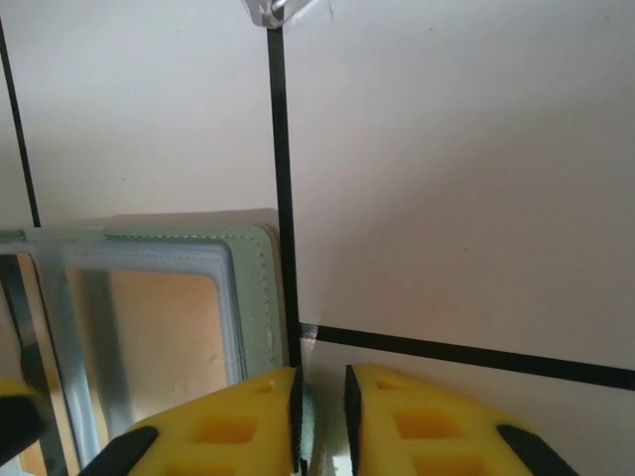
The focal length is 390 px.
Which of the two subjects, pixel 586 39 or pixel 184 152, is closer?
pixel 586 39

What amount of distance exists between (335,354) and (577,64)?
0.244 ft

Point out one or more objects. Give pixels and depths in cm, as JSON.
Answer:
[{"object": "card holder", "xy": [253, 298], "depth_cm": 9.7}]

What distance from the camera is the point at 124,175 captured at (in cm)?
11.2

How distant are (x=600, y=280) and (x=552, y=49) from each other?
40 millimetres

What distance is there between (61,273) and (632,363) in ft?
0.51

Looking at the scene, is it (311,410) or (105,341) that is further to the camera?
(105,341)

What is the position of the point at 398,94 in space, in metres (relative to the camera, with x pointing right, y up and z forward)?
(0.016, 0.029, 0.076)

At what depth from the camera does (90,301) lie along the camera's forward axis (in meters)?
0.13

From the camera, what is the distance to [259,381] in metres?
0.08

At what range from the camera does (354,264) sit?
87 millimetres

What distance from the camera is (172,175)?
104 mm

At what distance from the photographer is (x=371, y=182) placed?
0.08m

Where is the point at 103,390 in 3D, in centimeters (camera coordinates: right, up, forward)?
(-7.4, -5.1, 13.5)

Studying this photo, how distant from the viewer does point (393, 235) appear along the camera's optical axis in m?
0.08

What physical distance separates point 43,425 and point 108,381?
0.070ft

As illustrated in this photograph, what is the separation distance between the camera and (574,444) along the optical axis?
7.5cm
